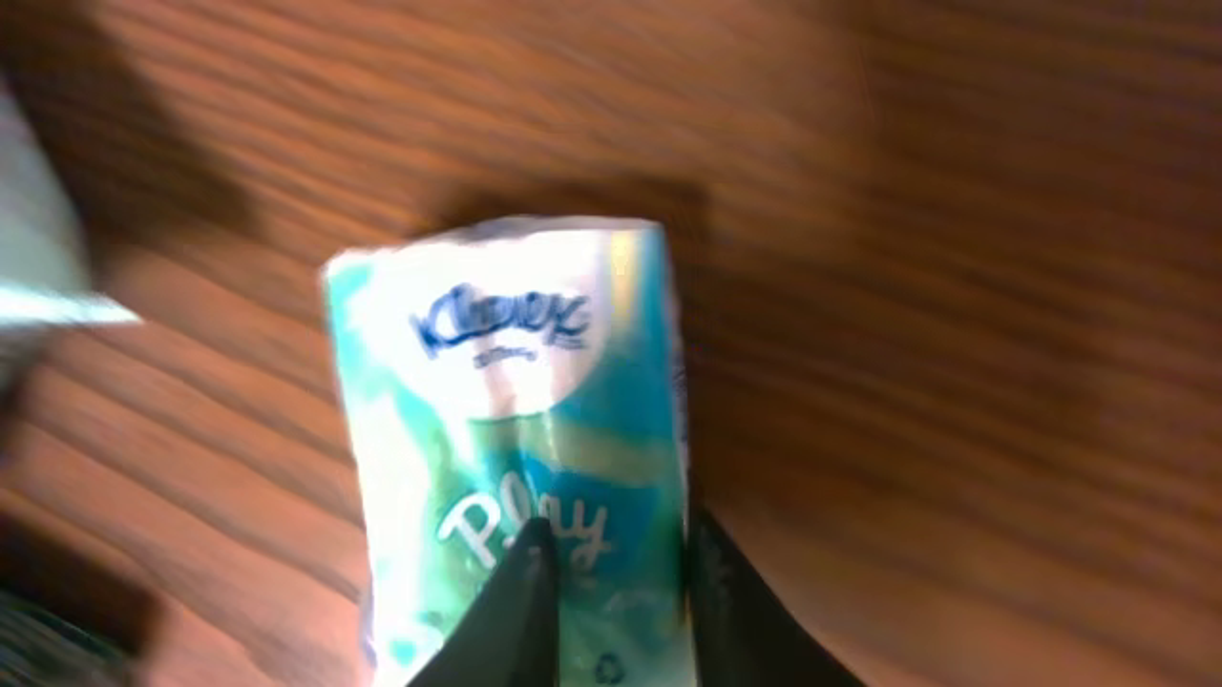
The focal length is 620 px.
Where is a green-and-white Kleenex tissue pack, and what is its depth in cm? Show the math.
Location: (506, 363)
Edges: (359, 473), (686, 444)
Size in pixels = sqrt((686 - 359)**2 + (473 - 444)**2) = 328 px
True size ~ 5.1 cm
Distance = focal length * true size / size in pixels = 620 * 5.1 / 328 = 9.6 cm
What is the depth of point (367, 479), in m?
0.097
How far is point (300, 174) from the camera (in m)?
0.124
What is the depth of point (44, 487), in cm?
13.1
